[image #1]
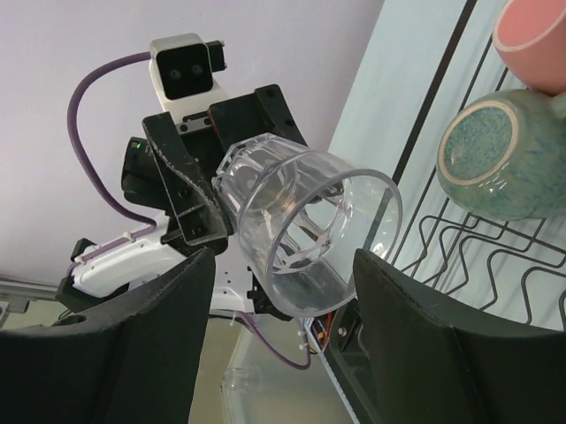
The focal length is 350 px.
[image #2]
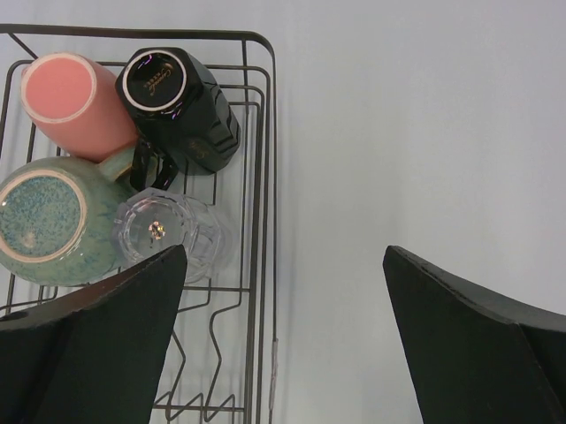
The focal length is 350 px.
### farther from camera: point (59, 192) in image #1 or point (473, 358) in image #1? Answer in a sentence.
I think point (59, 192) in image #1.

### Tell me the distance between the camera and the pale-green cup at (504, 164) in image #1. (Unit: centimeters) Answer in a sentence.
I'd say 24.9 cm.

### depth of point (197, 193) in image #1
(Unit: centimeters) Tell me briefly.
Roughly 24.2 cm from the viewpoint.

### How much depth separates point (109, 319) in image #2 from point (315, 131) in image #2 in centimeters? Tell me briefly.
Roughly 28.7 cm.

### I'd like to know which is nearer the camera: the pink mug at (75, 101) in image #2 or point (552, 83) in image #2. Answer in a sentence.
That would be the pink mug at (75, 101) in image #2.

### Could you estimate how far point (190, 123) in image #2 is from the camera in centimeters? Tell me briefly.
About 25.5 cm.

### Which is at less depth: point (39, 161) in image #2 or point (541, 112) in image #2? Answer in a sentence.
The closer one is point (39, 161) in image #2.

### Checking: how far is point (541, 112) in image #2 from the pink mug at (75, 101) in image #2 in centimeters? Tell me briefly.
Roughly 45.6 cm.

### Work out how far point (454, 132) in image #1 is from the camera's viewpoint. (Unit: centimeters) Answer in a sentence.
I'd estimate 30.1 cm.

